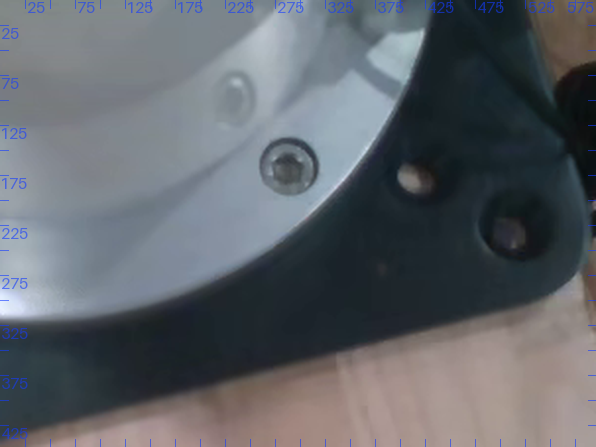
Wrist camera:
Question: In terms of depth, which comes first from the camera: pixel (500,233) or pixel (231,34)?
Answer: pixel (231,34)

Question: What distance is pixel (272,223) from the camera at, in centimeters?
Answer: 17.0 cm

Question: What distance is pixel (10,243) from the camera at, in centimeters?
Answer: 15.4 cm

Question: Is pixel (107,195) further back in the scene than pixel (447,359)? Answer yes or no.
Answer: no

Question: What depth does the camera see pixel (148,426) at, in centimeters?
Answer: 18.2 cm

